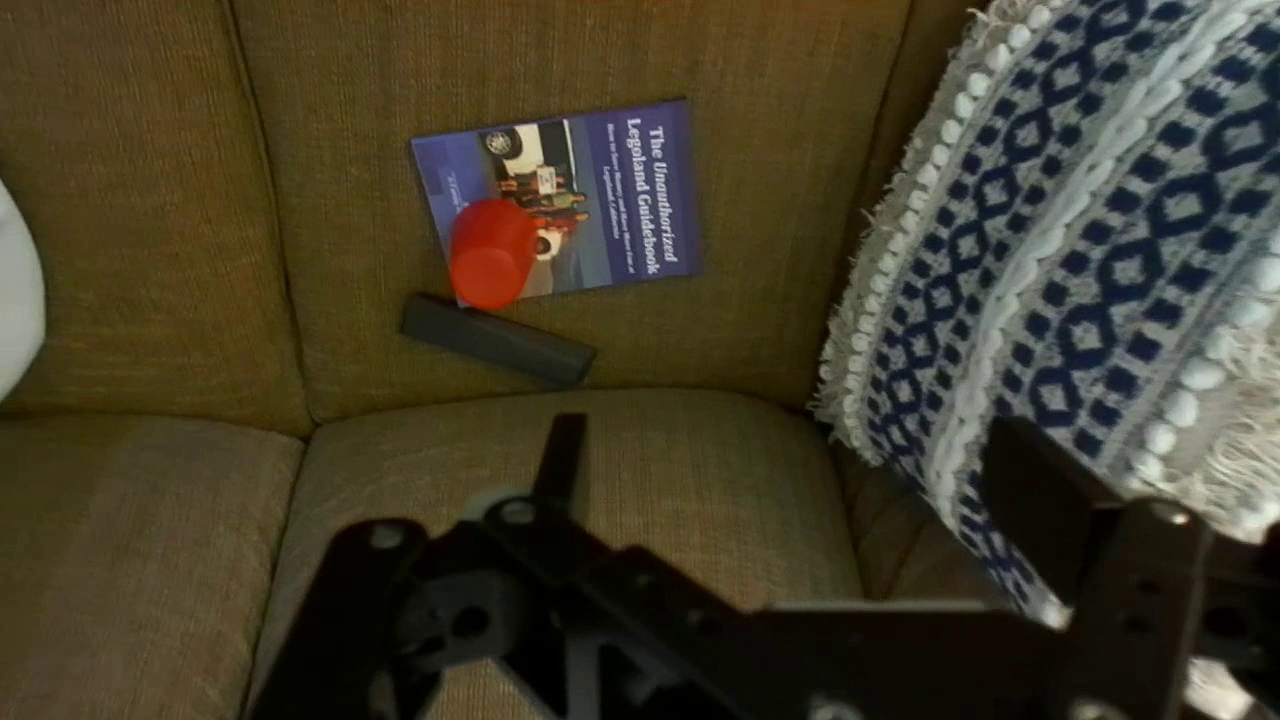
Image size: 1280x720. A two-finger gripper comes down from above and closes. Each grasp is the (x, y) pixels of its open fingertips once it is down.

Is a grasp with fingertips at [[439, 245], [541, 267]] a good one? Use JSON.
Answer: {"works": true}

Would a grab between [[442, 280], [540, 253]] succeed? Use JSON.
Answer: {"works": true}

